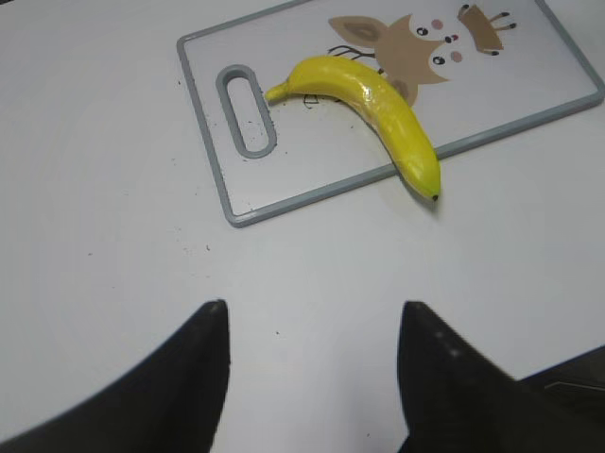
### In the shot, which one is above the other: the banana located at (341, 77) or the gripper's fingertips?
The banana located at (341, 77)

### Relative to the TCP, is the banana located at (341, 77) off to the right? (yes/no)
Yes

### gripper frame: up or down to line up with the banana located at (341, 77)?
Up

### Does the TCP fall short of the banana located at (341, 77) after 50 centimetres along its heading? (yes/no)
No

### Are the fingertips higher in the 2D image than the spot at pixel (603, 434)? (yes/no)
Yes

